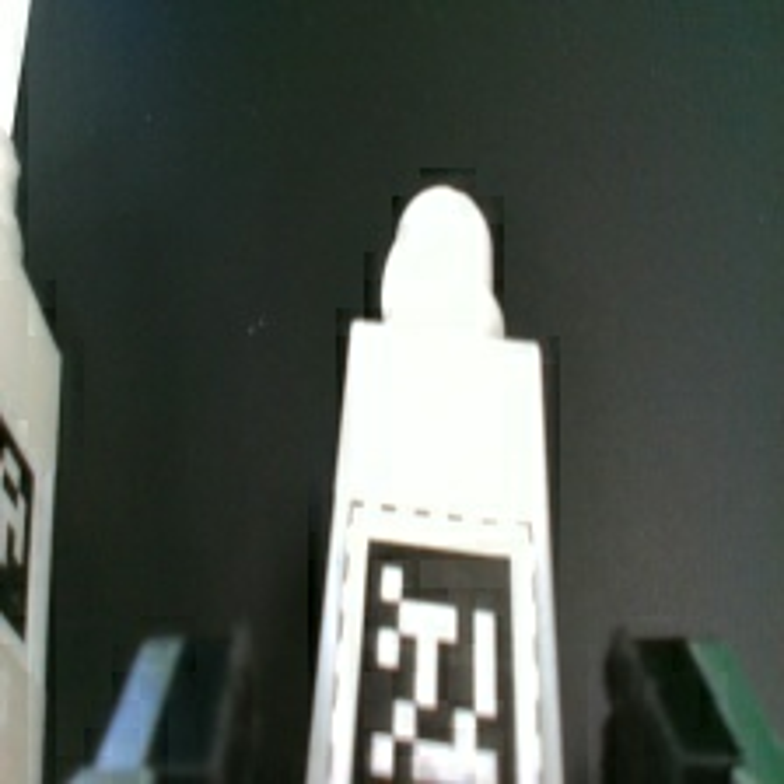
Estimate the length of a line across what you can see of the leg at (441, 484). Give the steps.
Physical size ≈ 3.0 cm
Edge pixels: (337, 484), (547, 484)
Apparent size = 547 - 337 = 210 px
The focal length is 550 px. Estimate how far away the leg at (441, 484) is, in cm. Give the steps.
Distance = focal length × physical size / apparent size = 550 × 3.0 / 210 = 7.9 cm
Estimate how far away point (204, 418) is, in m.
0.119
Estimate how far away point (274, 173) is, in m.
0.146
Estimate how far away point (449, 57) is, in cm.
16.4
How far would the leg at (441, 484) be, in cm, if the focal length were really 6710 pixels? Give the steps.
Distance = focal length × physical size / apparent size = 6710 × 3.0 / 210 = 95.9 cm
